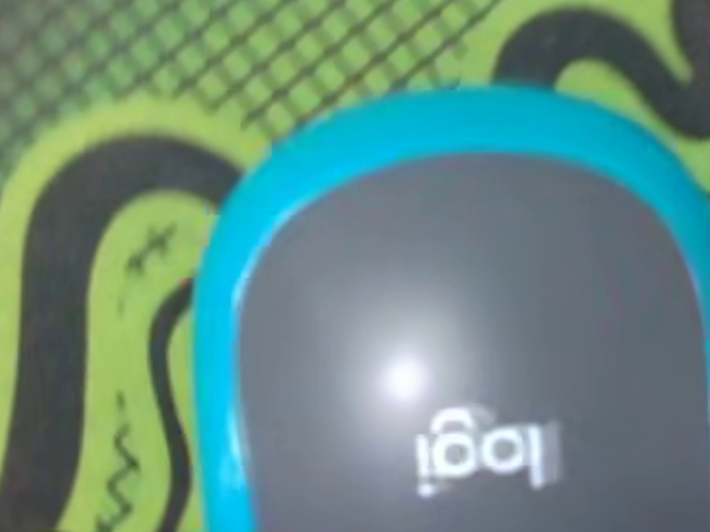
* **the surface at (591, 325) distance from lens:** 0.107 m.
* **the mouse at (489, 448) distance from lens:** 0.105 m.
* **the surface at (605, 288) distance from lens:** 0.107 m.
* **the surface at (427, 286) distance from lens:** 0.107 m.
